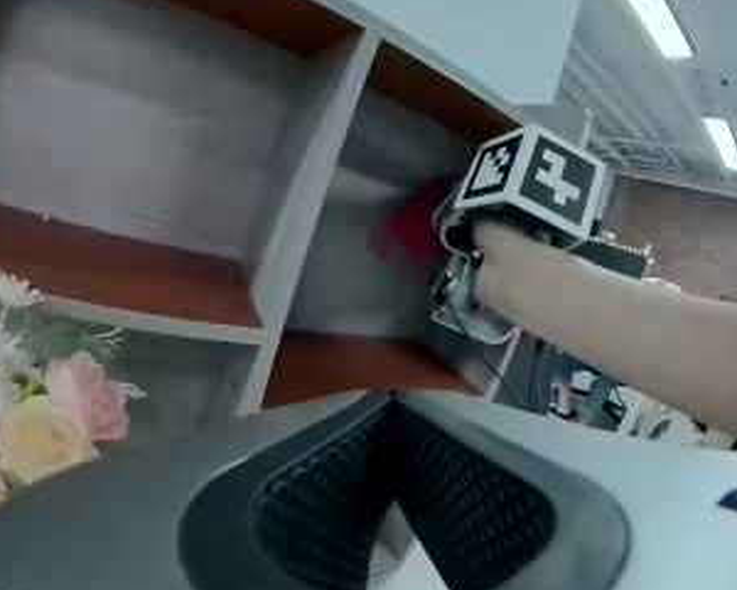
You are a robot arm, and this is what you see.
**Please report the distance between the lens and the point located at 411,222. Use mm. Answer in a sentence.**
The depth is 407 millimetres.

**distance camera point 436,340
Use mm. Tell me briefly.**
Depth: 479 millimetres.

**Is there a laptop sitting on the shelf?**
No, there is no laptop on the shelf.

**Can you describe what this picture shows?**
A gripper's jaws point toward an open shelf unit with flowers to the left, while a person's arm on the right holds another device topped with a marker cube near something red.

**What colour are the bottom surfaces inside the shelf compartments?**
They are reddish-brown.

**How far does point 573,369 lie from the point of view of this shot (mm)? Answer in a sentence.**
It's roughly 2756 millimetres from the lens.

